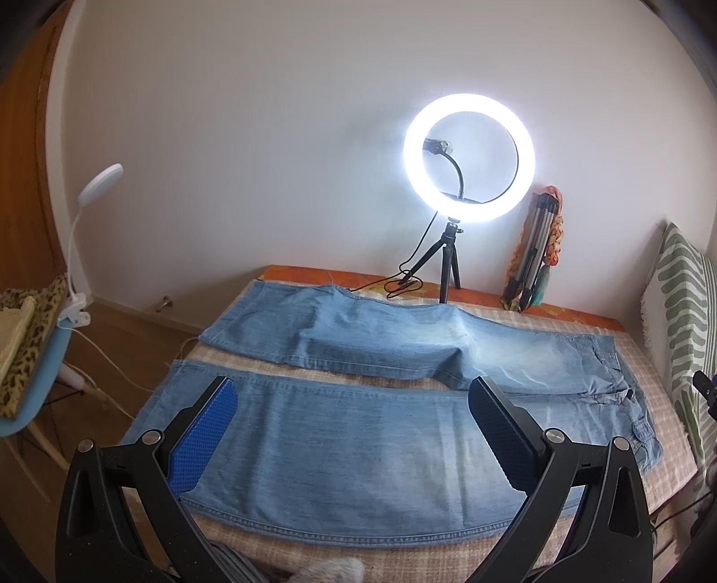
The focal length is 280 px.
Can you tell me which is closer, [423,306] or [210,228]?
[423,306]

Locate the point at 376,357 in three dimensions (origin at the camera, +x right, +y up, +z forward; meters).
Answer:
(0.036, -0.095, 0.434)

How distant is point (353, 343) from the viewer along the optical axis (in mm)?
466

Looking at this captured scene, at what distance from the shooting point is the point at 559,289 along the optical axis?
0.654 meters

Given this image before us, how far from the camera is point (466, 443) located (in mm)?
328

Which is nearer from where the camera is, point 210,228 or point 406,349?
point 406,349

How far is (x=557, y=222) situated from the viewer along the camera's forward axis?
0.500m

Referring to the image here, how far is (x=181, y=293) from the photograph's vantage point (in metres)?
0.878

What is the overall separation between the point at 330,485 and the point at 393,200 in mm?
579

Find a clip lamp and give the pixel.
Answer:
(101, 185)

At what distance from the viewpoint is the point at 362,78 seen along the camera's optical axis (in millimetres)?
467

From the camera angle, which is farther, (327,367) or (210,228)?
(210,228)

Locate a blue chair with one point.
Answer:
[46,379]

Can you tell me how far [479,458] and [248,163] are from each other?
77.2 cm

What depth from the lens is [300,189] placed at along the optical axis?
0.631 metres

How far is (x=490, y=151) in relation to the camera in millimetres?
506

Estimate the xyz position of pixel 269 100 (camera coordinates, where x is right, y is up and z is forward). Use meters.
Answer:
(-0.200, 0.468, 0.512)

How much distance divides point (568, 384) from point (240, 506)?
0.592m
